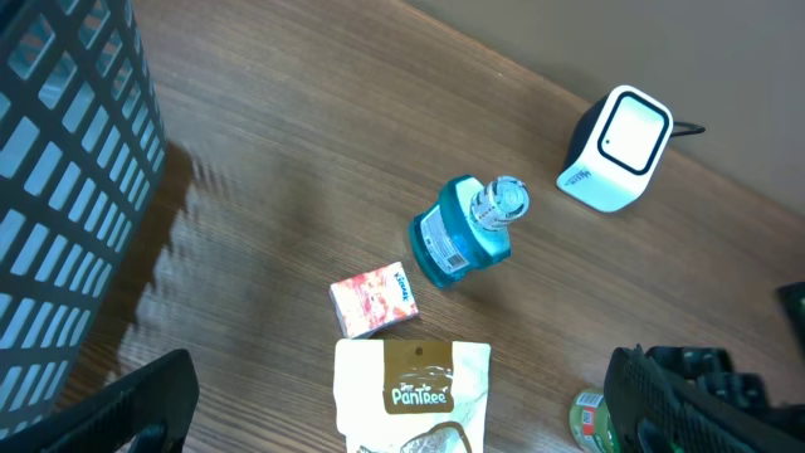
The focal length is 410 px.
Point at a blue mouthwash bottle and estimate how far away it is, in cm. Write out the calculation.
Location: (459, 232)
Edges: (451, 182), (490, 265)
Apparent size = sqrt((490 - 451)^2 + (265 - 182)^2) = 92 px
Actual size: about 7.2 cm
Distance from the camera = focal length * actual size / apparent size = 410 * 7.2 / 92 = 32.1 cm
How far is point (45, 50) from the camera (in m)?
0.173
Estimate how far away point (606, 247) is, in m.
0.505
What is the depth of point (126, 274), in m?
0.360
